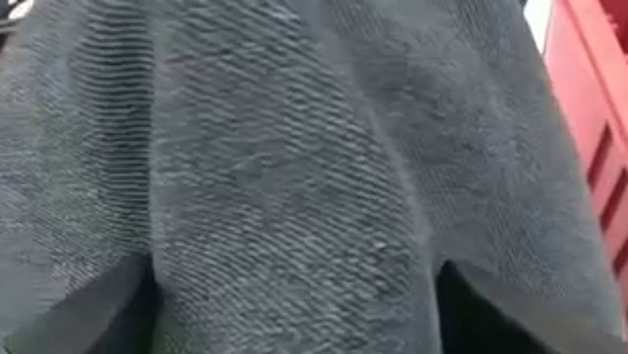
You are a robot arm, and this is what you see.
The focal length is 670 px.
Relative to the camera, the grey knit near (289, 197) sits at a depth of 0.097 m.
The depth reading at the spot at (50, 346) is 0.069 m.
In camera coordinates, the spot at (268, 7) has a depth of 0.096 m.
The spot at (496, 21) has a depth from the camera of 0.121 m.
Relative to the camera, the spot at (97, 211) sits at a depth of 0.104 m.
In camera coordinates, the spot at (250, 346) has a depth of 0.095 m.
